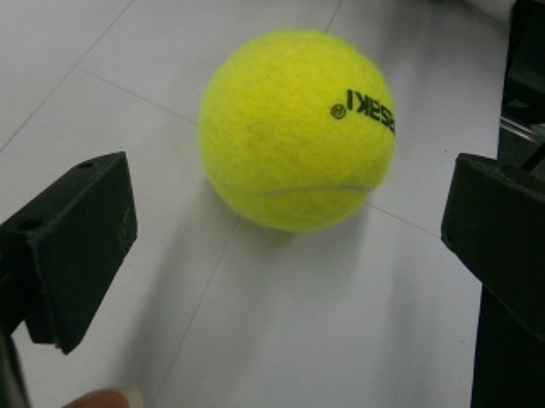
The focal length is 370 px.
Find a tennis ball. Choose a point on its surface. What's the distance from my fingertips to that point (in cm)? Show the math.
Where the fingertips would meet: pixel (281, 188), depth ≈ 10.8 cm
Tennis ball: pixel (297, 126), depth ≈ 9.9 cm
Forward = object depth - fingertip depth = 9.9 - 10.8 = -0.9 cm
Right of the fingertips ≈ 0.4 cm
Down from the fingertips ≈ -1.6 cm
Total distance = √(forward² + right² + down²) = √((-0.9)² + 0.4² + (-1.6)²) = 1.9 cm
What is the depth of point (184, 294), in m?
0.13
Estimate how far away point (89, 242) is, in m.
0.07
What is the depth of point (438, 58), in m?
0.22
